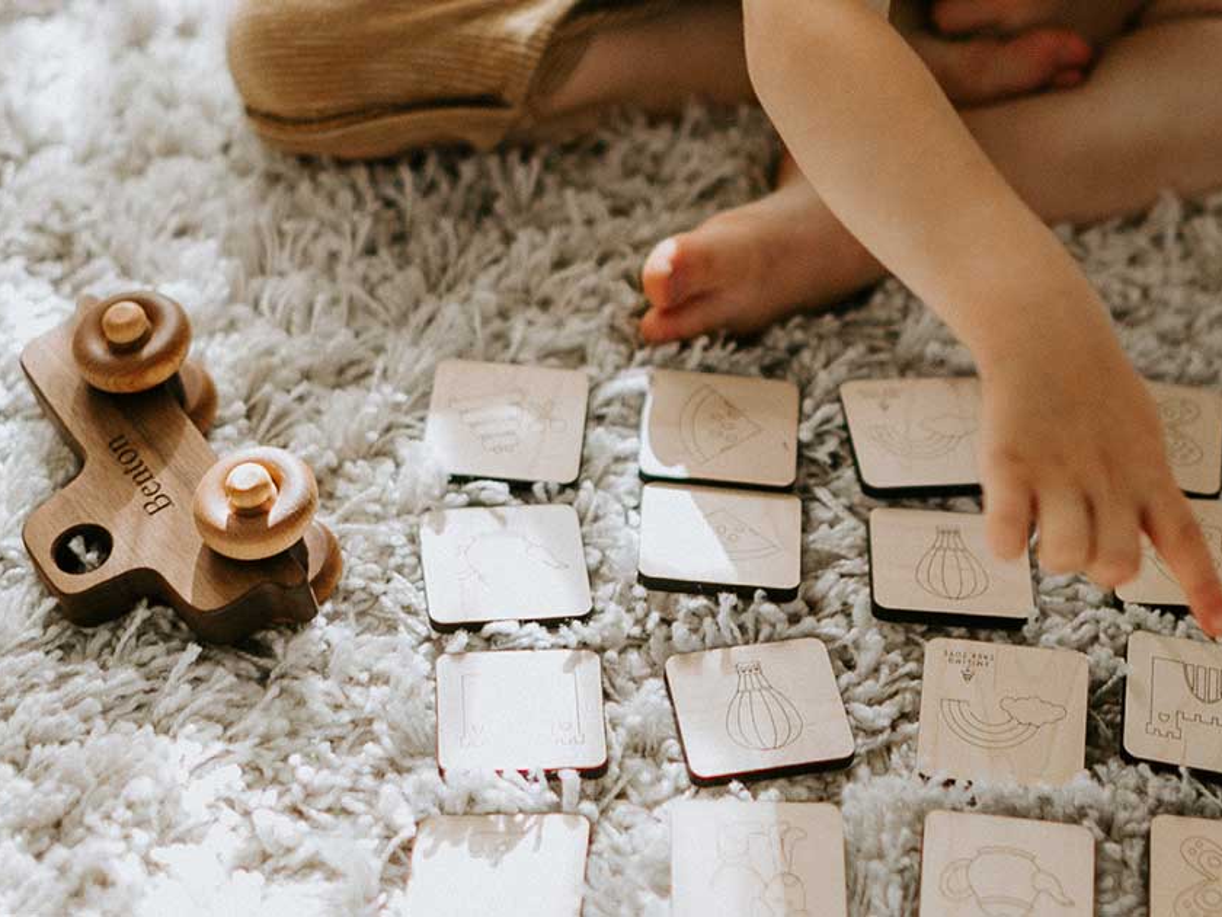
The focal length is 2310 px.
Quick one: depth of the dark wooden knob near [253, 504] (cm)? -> Estimated at 76.1 cm.
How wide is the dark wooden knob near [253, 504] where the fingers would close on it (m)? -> Close to 0.042 m.
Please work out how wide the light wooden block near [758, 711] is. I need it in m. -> About 0.060 m, judging by the image.
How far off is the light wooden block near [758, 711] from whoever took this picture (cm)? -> I'd estimate 79.8 cm.
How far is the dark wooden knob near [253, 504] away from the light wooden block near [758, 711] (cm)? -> Close to 18.5 cm.
